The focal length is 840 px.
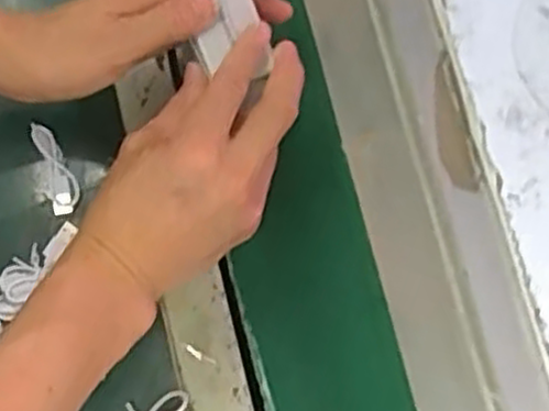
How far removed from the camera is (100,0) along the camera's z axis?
1.515 ft

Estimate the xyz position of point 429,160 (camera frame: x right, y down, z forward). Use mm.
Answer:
(23, -7, 126)

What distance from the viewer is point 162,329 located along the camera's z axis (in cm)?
53.9

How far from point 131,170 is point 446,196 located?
12.94 inches

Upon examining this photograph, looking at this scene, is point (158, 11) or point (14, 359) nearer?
point (14, 359)

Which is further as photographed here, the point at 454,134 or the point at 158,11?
the point at 158,11

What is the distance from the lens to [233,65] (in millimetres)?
478

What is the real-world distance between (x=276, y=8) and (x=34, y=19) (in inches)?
6.31

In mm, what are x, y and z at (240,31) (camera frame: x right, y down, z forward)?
(-20, -101, 483)

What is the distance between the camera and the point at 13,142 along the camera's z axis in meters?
0.553

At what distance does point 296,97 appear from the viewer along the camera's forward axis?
1.551 ft

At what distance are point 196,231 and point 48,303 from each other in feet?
0.275

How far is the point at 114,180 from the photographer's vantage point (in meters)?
0.440

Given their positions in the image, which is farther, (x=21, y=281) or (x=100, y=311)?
(x=21, y=281)

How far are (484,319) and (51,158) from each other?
46.8 cm

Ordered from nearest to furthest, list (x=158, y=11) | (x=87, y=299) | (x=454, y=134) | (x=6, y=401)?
(x=454, y=134) < (x=6, y=401) < (x=87, y=299) < (x=158, y=11)

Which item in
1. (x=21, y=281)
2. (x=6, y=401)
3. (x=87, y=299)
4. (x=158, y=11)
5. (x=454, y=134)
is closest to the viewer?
(x=454, y=134)

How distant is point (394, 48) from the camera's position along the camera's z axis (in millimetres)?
128

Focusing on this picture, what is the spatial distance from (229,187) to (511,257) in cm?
33.0

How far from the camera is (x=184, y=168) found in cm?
43.0

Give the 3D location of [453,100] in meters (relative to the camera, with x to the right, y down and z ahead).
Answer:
(0.024, -0.014, 0.114)

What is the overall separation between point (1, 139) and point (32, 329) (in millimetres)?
203

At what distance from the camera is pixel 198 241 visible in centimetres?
44.2
